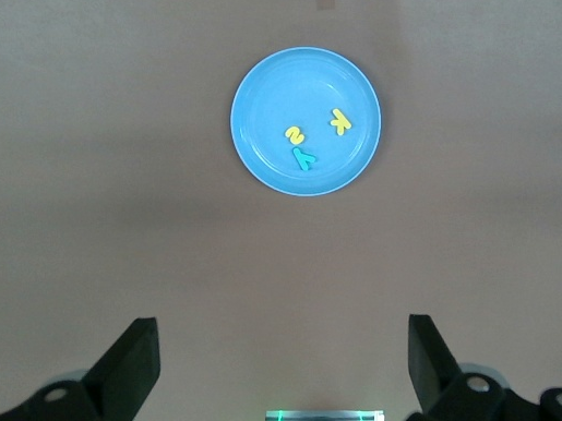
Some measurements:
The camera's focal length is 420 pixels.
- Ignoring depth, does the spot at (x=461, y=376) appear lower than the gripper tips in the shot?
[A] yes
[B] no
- [A] yes
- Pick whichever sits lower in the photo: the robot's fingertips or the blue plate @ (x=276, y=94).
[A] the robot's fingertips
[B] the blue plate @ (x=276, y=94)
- [A] the robot's fingertips
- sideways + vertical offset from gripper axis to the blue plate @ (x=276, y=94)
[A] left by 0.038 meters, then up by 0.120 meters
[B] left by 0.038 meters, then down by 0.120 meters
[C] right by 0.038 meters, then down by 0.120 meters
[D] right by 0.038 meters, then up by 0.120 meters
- [A] left by 0.038 meters, then up by 0.120 meters
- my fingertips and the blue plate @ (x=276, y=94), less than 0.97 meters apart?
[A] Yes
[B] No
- [A] Yes
